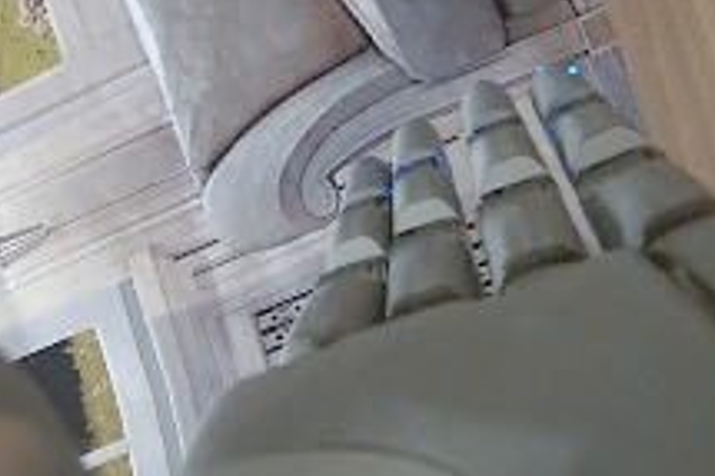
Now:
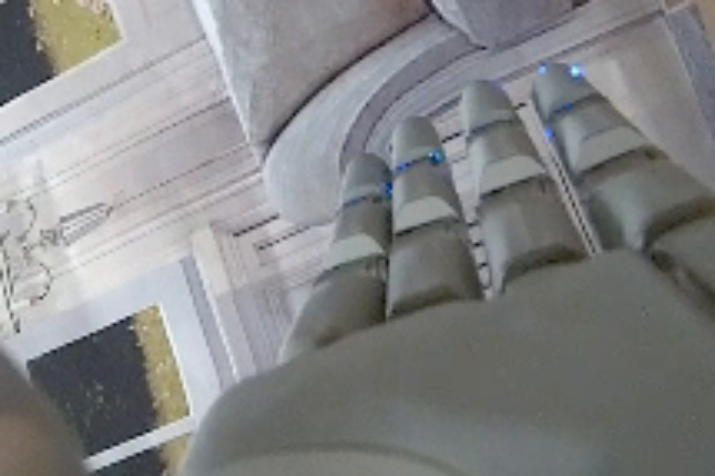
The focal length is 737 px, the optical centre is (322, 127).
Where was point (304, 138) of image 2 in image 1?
[243, 165]
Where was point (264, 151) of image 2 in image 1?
[204, 177]
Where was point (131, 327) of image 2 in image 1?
[66, 350]
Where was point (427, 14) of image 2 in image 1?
[365, 47]
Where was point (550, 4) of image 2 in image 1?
[482, 42]
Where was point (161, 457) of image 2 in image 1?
out of view
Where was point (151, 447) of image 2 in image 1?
[85, 469]
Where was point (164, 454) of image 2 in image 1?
out of view
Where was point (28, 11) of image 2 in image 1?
out of view
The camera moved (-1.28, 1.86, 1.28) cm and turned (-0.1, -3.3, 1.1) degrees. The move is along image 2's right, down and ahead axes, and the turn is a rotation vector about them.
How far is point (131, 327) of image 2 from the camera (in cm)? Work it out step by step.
Match in image 1: (66, 350)
Lens distortion: small, but non-square pixels can throw off triangulation
Estimated depth ≈ 56.4 cm
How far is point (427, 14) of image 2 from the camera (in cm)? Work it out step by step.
Match in image 1: (365, 47)
Lens distortion: small, but non-square pixels can throw off triangulation
Estimated depth ≈ 53.2 cm
